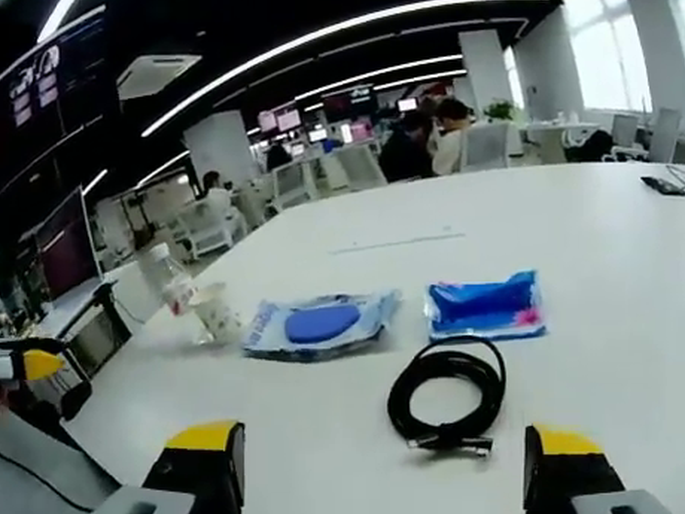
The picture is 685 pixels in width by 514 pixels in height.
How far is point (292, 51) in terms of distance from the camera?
430.7cm

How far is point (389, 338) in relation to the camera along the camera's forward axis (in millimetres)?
357

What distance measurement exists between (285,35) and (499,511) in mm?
4759

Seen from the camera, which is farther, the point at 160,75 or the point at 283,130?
the point at 283,130

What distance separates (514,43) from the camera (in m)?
4.515

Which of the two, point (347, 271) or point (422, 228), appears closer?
point (347, 271)

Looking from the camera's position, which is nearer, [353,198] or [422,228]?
[422,228]

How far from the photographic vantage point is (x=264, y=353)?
0.408 m

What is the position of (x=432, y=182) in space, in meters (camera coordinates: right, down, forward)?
(0.314, -0.270, 1.065)

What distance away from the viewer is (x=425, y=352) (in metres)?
0.316

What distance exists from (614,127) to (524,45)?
380.1 cm

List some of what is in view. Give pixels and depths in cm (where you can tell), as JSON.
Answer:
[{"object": "coiled cable", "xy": [447, 389]}, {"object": "small packet", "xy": [483, 306], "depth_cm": 32.7}, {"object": "flat pouch", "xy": [319, 325], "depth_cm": 40.7}]

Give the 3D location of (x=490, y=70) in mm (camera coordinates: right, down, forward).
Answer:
(2500, -3452, 4469)

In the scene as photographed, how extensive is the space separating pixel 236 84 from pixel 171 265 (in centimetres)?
575.0

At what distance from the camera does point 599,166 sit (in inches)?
31.62

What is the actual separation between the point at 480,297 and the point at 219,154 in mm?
6270

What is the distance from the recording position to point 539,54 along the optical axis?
3714 millimetres

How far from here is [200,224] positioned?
2.903 m
